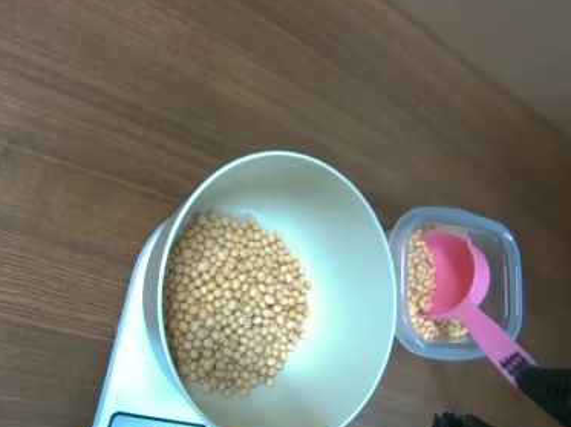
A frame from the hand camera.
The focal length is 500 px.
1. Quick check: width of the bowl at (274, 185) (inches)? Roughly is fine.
6 inches
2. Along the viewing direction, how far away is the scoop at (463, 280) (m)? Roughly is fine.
0.39 meters
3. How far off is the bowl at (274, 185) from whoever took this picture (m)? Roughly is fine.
0.31 meters
